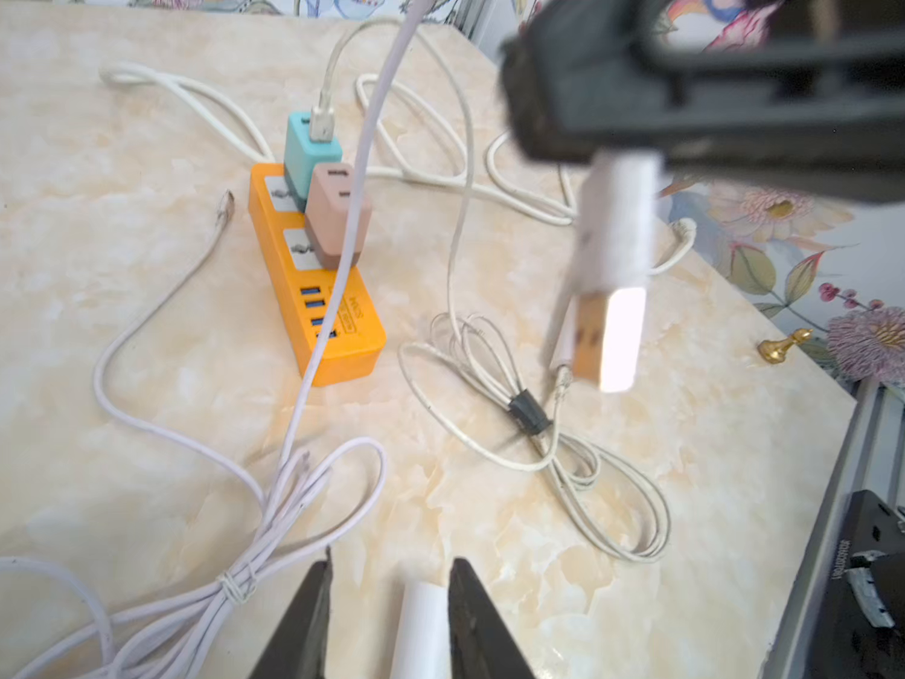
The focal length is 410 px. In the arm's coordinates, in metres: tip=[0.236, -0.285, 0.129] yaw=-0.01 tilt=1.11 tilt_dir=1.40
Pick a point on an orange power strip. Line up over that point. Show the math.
Orange power strip: at (303, 283)
Going straight down, the gripper lands at: (313, 622)
Gap right in the image ≈ -0.031 m
Gap up in the image ≈ 0.163 m
Image right, in the arm's axes = (cos(yaw), sin(yaw)) = (cos(-0.01), sin(-0.01)) = (1.000, -0.010)
Image up, in the arm's axes = (-sin(yaw), cos(yaw)) = (0.010, 1.000)
Move = gap right · image right + gap up · image up = -0.031 · (1.000, -0.010) + 0.163 · (0.010, 1.000) = (-0.029, 0.163) m
New position = tip + move = (0.236, -0.285) + (-0.029, 0.163) = (0.207, -0.122) m
Distance to move = √((-0.029)² + 0.163²) = 0.166 m
Lined up already (within 0.02 m)? 0.166 ≥ 0.02, so no
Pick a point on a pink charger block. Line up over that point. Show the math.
Pink charger block: at (327, 207)
Going straight down, the gripper lands at: (313, 622)
Gap right in the image ≈ -0.025 m, after correcting for the viewing angle (in raw pixels, the point is right of the landing spot)
Gap up in the image ≈ 0.183 m
Image right, in the arm's axes = (cos(yaw), sin(yaw)) = (cos(-0.01), sin(-0.01)) = (1.000, -0.010)
Image up, in the arm's axes = (-sin(yaw), cos(yaw)) = (0.010, 1.000)
Move = gap right · image right + gap up · image up = -0.025 · (1.000, -0.010) + 0.183 · (0.010, 1.000) = (-0.023, 0.183) m
New position = tip + move = (0.236, -0.285) + (-0.023, 0.183) = (0.213, -0.102) m
Distance to move = √((-0.023)² + 0.183²) = 0.184 m
Lined up already (within 0.02 m)? 0.184 ≥ 0.02, so no
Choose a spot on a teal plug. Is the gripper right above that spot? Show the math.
Teal plug: at (307, 152)
Going straight down, the gripper lands at: (313, 622)
Gap right in the image ≈ -0.041 m
Gap up in the image ≈ 0.221 m
Image right, in the arm's axes = (cos(yaw), sin(yaw)) = (cos(-0.01), sin(-0.01)) = (1.000, -0.010)
Image up, in the arm's axes = (-sin(yaw), cos(yaw)) = (0.010, 1.000)
Move = gap right · image right + gap up · image up = -0.041 · (1.000, -0.010) + 0.221 · (0.010, 1.000) = (-0.039, 0.221) m
New position = tip + move = (0.236, -0.285) + (-0.039, 0.221) = (0.197, -0.064) m
Distance to move = √((-0.039)² + 0.221²) = 0.224 m
Lined up (within 0.02 m)? 0.224 ≥ 0.02, so no
